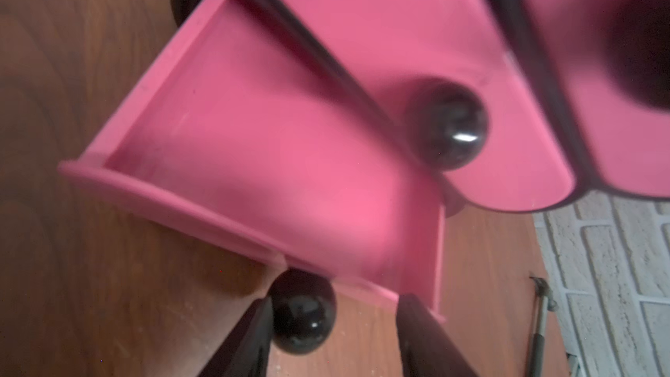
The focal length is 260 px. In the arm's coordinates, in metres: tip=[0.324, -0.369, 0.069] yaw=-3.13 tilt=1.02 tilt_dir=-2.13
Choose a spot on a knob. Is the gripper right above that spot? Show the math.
Knob: at (303, 313)
Where the gripper would land: (335, 299)
Gap right in the image ~ -0.013 m
Gap up in the image ~ -0.003 m
Image right, in the arm's axes = (cos(yaw), sin(yaw)) = (cos(-3.13), sin(-3.13)) = (-1.000, -0.012)
Image up, in the arm's axes = (-sin(yaw), cos(yaw)) = (0.012, -1.000)
Move = gap right * image right + gap up * image up = -0.013 * (-1.000, -0.012) + (-0.003) * (0.012, -1.000) = (0.013, 0.003) m
Goal = tip + move = (0.324, -0.369) + (0.013, 0.003) = (0.337, -0.366) m
Distance to move = sqrt(0.013**2 + 0.003**2) = 0.013 m
Lined up (within 0.02 m)? 0.013 < 0.02, so yes
